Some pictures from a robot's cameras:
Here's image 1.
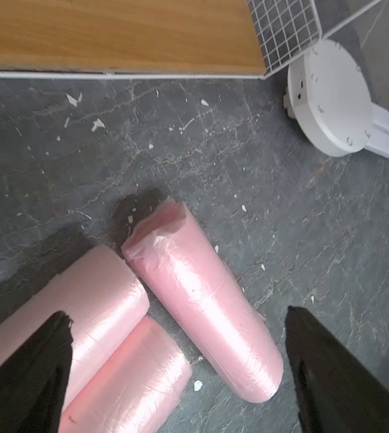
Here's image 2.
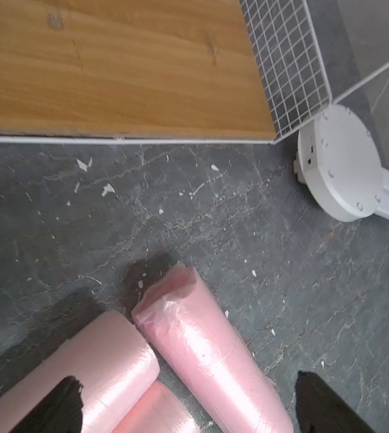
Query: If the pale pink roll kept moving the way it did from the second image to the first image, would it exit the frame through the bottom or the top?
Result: The top
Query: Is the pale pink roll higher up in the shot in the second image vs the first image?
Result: No
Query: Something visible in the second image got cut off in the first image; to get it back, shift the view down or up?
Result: Up
